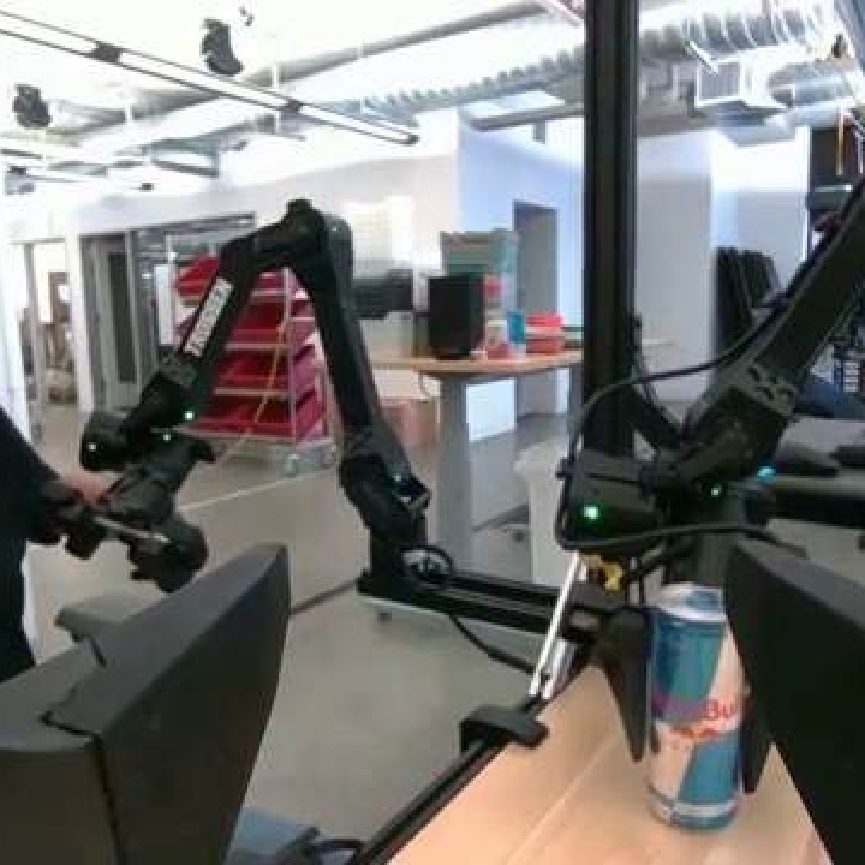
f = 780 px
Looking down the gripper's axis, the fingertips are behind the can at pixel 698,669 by 273mm.
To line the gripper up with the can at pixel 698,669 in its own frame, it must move 224mm down.
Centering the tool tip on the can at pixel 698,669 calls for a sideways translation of 135mm right.
